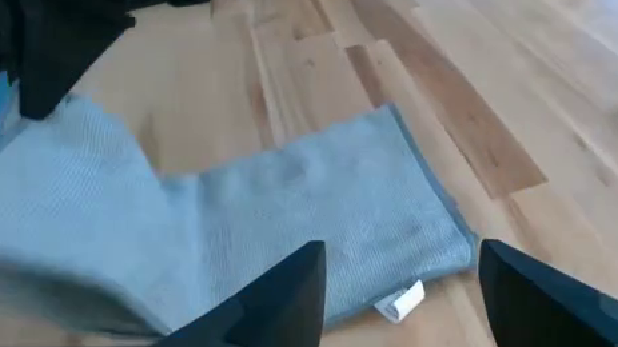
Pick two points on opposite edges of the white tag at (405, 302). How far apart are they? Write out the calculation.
Real size ≈ 2.7 cm
Edge pixels: (382, 314), (425, 293)
Apparent size = √((425 - 382)² + (314 - 293)²) = 48 px
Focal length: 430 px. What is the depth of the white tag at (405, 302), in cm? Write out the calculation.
Distance from the camera = focal length × real size / apparent size = 430 × 2.7 / 48 = 24.2 cm
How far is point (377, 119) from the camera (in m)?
0.358
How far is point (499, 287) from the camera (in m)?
0.093
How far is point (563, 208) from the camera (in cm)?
27.9
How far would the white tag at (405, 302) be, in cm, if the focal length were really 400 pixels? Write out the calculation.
Distance from the camera = focal length × real size / apparent size = 400 × 2.7 / 48 = 22.5 cm
